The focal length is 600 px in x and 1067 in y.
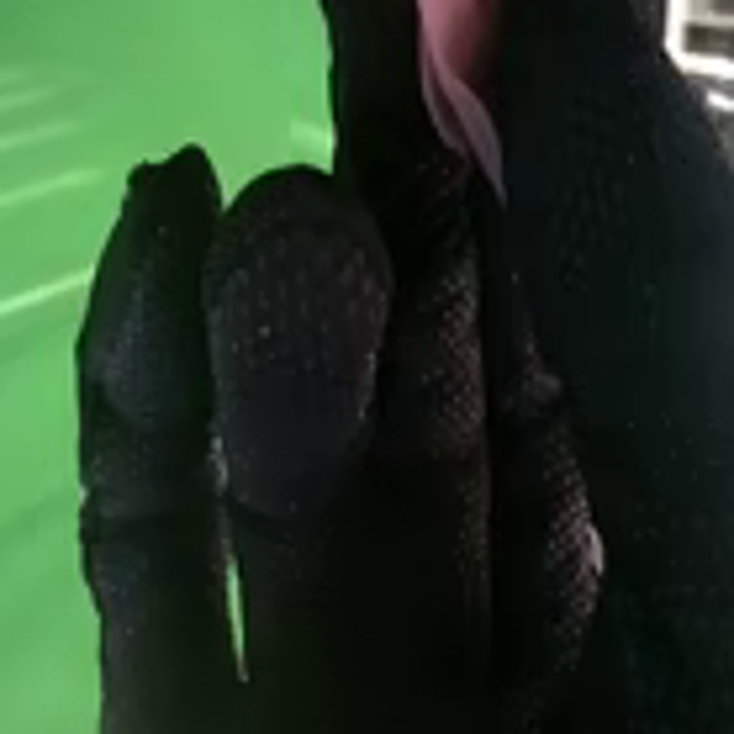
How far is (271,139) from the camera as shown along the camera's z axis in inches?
46.98

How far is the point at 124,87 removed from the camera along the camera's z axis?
105.6cm

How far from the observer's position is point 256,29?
3.707ft

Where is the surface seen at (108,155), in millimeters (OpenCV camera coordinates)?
(-465, -215, 1074)

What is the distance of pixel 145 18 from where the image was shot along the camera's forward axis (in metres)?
1.042

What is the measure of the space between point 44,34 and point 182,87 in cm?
22.4

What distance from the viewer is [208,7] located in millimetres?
1083

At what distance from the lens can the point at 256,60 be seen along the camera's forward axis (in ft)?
3.749

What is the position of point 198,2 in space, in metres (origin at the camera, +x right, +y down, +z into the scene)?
(-0.306, -0.372, 1.072)

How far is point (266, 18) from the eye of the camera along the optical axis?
113.3 centimetres

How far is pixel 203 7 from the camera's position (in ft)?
3.538

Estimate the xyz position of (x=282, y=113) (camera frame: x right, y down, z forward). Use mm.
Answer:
(-169, -286, 1190)

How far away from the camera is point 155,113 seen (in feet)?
3.576
